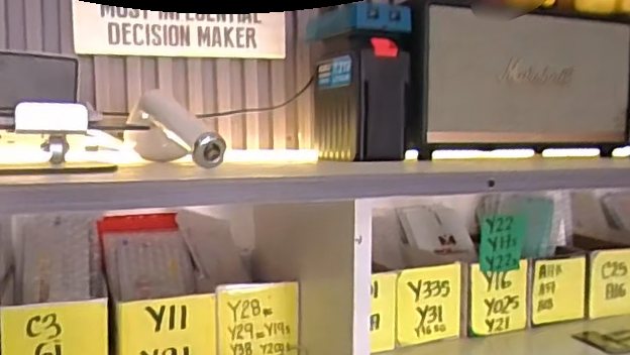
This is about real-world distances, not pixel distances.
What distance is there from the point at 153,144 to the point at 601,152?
22.82 inches

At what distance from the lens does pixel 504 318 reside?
29.34 inches

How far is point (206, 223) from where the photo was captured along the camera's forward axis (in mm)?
751

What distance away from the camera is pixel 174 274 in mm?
676

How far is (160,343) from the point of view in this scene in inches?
22.83

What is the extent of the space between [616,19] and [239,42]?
1.571 feet

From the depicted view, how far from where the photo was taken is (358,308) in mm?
534

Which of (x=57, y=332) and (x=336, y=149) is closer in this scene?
(x=57, y=332)

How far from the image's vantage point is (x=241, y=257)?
0.790 meters

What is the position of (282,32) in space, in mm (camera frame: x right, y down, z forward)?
(-45, -198, 826)

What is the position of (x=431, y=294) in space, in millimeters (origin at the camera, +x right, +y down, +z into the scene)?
(138, 139, 712)

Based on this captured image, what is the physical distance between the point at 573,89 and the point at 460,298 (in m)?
0.293

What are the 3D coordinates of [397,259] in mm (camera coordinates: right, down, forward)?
(115, 115, 845)

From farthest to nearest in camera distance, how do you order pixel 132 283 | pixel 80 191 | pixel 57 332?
pixel 132 283 → pixel 57 332 → pixel 80 191

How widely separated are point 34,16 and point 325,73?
358mm

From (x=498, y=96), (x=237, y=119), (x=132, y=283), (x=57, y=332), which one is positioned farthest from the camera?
(x=237, y=119)

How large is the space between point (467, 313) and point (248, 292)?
0.277 m

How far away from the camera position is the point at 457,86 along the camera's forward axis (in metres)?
0.701

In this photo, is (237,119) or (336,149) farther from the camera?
(237,119)

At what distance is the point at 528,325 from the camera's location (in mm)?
757

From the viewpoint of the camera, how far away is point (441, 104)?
695 millimetres

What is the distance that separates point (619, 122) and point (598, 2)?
0.156m

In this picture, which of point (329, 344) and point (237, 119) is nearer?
point (329, 344)
